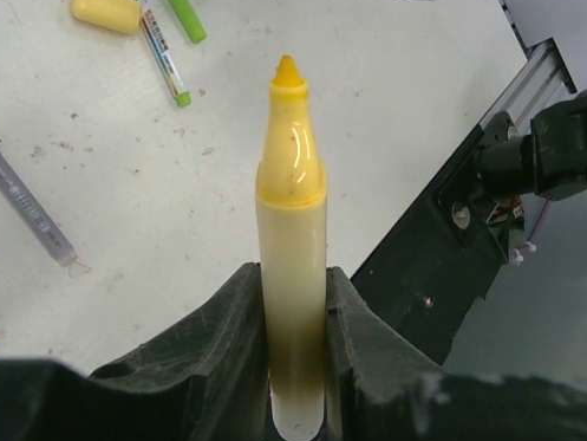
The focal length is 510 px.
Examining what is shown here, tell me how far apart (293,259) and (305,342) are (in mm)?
23

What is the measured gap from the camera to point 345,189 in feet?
1.483

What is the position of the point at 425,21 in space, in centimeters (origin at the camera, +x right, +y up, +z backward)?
(14.9, 22.2, -56.4)

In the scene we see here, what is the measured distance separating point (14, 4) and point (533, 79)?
2.089ft

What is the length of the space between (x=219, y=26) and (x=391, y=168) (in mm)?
206

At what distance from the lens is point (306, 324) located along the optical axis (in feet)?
0.365

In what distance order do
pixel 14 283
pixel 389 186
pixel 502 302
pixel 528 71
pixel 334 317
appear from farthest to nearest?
pixel 528 71
pixel 502 302
pixel 389 186
pixel 14 283
pixel 334 317

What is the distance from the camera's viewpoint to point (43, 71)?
1.035ft

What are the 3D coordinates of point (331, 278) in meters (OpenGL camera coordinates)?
(0.009, -0.014, -0.126)

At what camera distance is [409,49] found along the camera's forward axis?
21.20 inches

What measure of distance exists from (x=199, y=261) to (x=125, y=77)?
13.4 cm

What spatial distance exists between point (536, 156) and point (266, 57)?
0.904 feet

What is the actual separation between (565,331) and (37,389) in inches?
28.51

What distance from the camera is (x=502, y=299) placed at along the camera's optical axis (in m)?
0.568

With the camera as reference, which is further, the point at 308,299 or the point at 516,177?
the point at 516,177

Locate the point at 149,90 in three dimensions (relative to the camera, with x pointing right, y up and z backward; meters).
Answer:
(-0.099, 0.090, -0.355)

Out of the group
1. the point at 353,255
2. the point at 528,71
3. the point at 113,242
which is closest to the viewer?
the point at 113,242

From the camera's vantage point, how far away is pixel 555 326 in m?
0.632

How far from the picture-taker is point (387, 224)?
0.478 metres

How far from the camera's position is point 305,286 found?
105mm

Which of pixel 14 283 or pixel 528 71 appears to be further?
pixel 528 71

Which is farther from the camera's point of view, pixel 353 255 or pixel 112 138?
pixel 353 255

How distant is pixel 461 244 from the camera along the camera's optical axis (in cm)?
53.5
